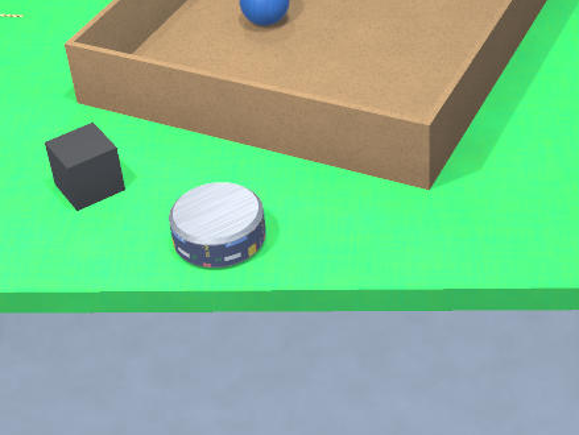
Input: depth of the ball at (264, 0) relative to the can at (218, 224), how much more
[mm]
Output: 267
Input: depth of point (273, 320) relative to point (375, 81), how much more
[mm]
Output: 737
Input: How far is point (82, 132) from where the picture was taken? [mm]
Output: 1149
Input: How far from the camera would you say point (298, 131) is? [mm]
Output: 1156
